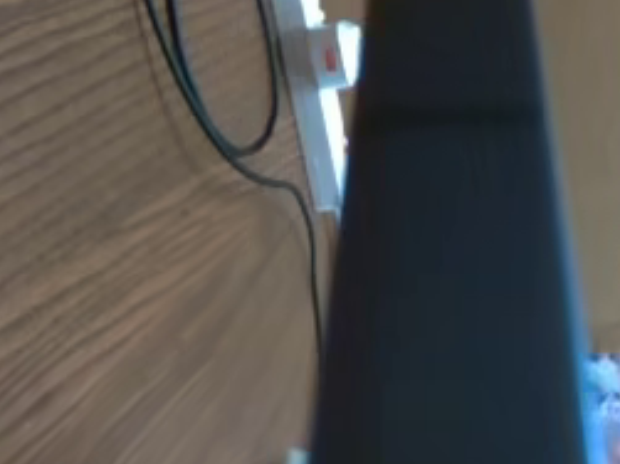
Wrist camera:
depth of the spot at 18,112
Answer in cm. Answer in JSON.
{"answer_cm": 31.3}
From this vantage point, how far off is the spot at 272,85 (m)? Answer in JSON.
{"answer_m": 0.600}
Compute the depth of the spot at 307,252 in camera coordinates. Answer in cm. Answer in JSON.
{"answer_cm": 63.7}
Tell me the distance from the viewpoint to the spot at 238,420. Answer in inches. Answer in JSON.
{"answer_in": 18.8}
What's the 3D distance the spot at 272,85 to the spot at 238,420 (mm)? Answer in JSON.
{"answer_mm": 247}
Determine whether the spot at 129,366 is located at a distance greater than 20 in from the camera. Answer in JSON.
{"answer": false}
